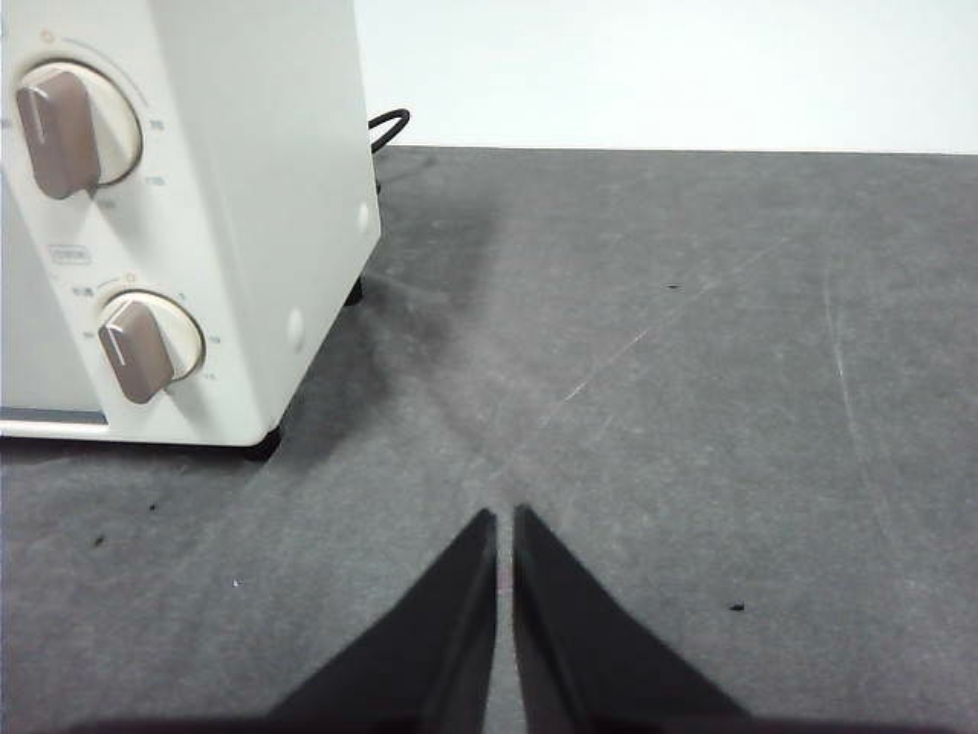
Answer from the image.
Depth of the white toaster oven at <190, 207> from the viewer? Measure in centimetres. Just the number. 21.9
